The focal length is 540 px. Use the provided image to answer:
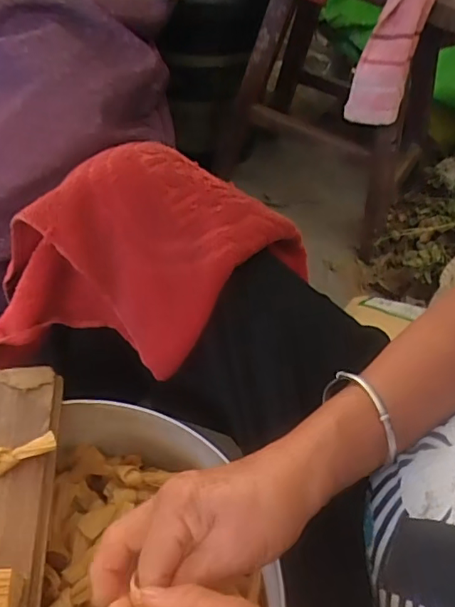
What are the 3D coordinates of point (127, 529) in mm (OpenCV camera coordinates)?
(-59, 132, 309)

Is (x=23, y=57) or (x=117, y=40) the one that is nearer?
(x=23, y=57)

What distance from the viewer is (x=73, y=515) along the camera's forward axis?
0.450 m

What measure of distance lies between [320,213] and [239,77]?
28.7 centimetres

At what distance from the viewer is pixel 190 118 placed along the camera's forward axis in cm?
99.8

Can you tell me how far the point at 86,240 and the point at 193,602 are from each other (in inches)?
10.07

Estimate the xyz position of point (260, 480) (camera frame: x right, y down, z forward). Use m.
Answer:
(0.018, 0.099, 0.294)

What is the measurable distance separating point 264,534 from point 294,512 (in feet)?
0.067

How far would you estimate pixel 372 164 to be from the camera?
0.891 meters

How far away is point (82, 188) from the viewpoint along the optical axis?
0.417 meters

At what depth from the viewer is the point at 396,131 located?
0.835 m

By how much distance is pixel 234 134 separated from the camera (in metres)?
1.060

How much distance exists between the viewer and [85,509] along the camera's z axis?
0.457 metres

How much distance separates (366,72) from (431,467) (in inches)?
24.06

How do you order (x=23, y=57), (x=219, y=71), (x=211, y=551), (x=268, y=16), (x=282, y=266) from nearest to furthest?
(x=211, y=551)
(x=282, y=266)
(x=23, y=57)
(x=268, y=16)
(x=219, y=71)

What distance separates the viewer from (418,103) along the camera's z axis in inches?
35.67

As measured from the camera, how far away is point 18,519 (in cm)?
36.5

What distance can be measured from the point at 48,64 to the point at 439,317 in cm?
49.7

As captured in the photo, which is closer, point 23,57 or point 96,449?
point 96,449

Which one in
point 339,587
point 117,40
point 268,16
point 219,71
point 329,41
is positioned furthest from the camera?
point 329,41

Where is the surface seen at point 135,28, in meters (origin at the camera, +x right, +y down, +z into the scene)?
(-0.132, -0.395, 0.795)

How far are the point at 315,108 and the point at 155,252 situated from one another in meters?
0.888

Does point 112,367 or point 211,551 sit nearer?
point 211,551
